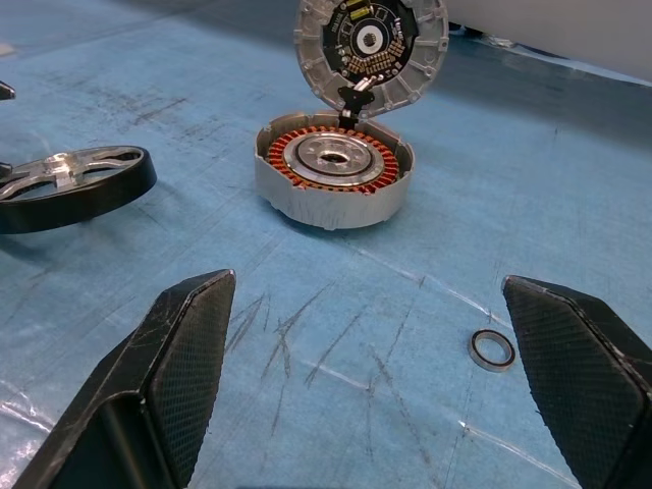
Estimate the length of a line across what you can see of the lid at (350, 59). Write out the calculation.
Actual size ≈ 9.5 cm
Opposite edges: (299, 59), (442, 59)
Apparent size = 442 - 299 = 143 px
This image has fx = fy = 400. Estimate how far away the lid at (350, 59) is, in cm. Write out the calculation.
Depth = focal length · actual size / apparent size = 400 · 9.5 / 143 = 26.6 cm
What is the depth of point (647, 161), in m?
0.358
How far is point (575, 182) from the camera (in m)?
0.315
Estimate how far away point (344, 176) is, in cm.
22.7
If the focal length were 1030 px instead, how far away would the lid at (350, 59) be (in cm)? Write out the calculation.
Depth = focal length · actual size / apparent size = 1030 · 9.5 / 143 = 68.4 cm
